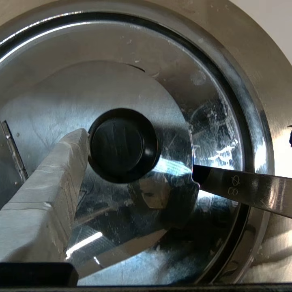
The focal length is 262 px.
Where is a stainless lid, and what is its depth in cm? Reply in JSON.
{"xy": [51, 93], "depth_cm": 18.8}
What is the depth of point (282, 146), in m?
0.16
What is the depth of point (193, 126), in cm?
17.7
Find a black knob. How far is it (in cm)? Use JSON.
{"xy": [123, 143], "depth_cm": 15.1}
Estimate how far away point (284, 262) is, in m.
0.16
